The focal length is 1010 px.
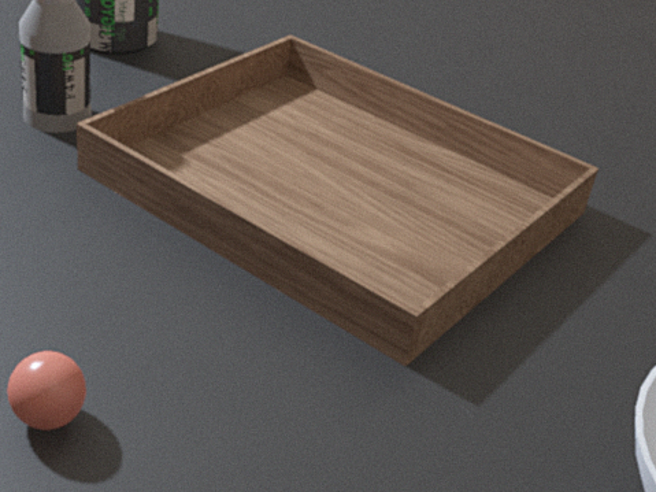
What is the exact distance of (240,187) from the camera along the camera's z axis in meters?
0.73

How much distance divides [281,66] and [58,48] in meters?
0.22

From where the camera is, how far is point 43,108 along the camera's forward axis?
0.75 meters

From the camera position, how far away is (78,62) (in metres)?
0.74

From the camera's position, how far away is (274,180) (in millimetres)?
740

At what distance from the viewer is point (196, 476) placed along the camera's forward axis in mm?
508

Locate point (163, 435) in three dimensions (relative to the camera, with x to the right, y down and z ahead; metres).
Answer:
(-0.087, 0.100, 0.527)

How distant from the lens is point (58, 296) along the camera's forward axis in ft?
1.99

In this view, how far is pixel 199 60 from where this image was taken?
89.2 cm

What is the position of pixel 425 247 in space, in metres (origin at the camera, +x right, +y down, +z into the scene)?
(0.066, 0.001, 0.694)

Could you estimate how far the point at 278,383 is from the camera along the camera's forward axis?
1.873 ft

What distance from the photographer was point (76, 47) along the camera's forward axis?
72.9 centimetres

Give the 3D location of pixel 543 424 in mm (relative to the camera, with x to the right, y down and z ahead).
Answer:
(120, 99, 574)

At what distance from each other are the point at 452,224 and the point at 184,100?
0.759ft

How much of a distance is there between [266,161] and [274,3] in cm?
31.7
